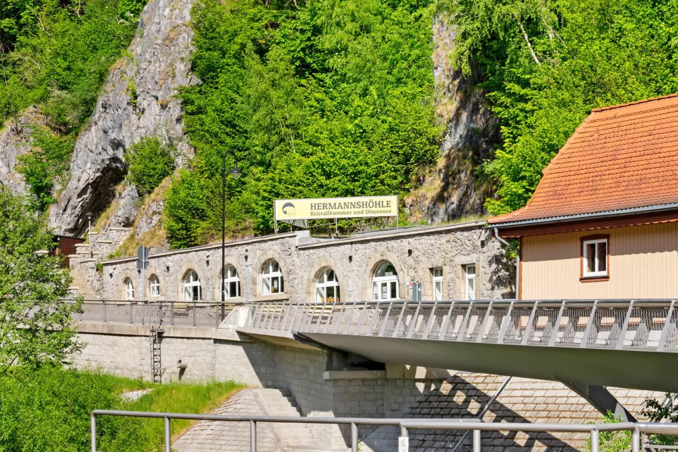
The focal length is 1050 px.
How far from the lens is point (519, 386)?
28338mm

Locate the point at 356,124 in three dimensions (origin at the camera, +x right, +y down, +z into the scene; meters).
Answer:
(0.82, -4.86, 50.37)

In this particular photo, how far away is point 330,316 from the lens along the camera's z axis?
30778mm

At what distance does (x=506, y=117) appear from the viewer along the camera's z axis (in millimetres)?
40712

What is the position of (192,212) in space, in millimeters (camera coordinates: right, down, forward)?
(-8122, -722, 58498)

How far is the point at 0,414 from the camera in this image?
13.9 m

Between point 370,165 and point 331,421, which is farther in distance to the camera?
point 370,165

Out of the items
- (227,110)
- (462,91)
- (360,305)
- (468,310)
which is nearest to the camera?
(468,310)

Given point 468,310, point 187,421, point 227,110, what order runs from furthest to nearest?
point 227,110, point 187,421, point 468,310

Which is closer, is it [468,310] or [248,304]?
[468,310]

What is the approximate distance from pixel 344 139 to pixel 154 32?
27.3m

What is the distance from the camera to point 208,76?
68391 mm

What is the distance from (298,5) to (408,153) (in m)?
25.6

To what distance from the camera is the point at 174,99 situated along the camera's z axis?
68595 mm

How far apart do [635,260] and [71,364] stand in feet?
80.9

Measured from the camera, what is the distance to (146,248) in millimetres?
56127

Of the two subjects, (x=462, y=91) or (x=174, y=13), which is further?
(x=174, y=13)

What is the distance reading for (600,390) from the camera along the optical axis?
21708mm

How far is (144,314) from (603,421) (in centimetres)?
2702

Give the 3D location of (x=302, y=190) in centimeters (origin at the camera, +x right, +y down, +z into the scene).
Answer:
(-174, -172, 5051)

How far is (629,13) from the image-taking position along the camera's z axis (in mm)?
38722

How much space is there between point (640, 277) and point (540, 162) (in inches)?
375

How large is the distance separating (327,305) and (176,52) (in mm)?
42682
